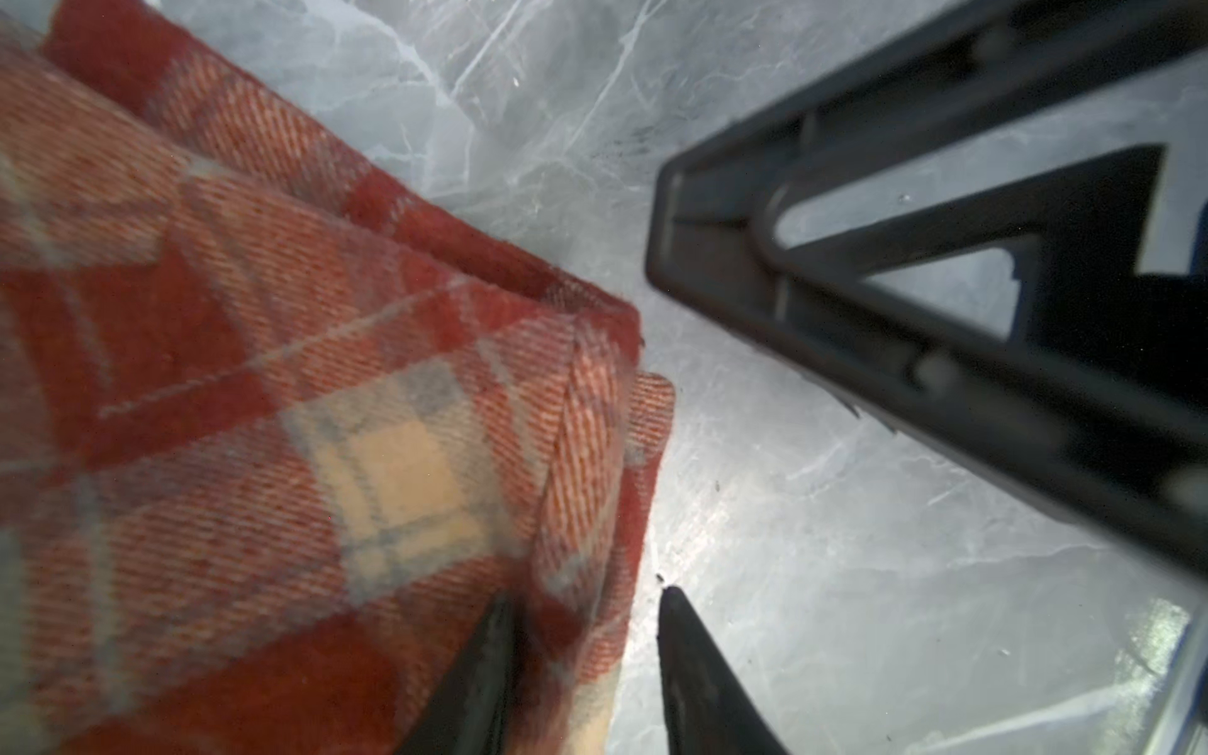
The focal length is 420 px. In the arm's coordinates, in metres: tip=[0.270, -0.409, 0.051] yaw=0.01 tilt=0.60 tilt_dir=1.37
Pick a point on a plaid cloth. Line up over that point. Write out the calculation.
Plaid cloth: at (258, 323)
Where the gripper would land: (585, 614)
Error right in the image ≈ -0.071 m
Error up in the image ≈ 0.060 m
Image right, in the arm's axes = (cos(yaw), sin(yaw)) = (cos(0.01), sin(0.01)) = (1.000, 0.010)
Image up, in the arm's axes = (-sin(yaw), cos(yaw)) = (-0.010, 1.000)
Move = error right · image right + error up · image up = -0.071 · (1.000, 0.010) + 0.060 · (-0.010, 1.000) = (-0.072, 0.059) m
Target = tip + move = (0.270, -0.409) + (-0.072, 0.059) = (0.198, -0.350) m
Length of the move = √((-0.072)² + 0.059²) = 0.093 m
Lined up before the move (within 0.02 m)? 0.093 ≥ 0.02, so no
